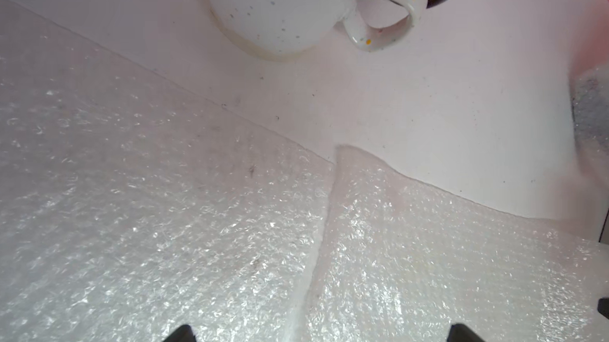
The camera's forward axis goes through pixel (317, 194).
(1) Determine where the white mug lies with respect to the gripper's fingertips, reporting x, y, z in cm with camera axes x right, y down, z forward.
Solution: [-1.5, -13.0, 2.5]
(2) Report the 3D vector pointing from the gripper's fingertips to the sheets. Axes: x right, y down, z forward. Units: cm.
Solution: [0.1, 4.9, 10.8]
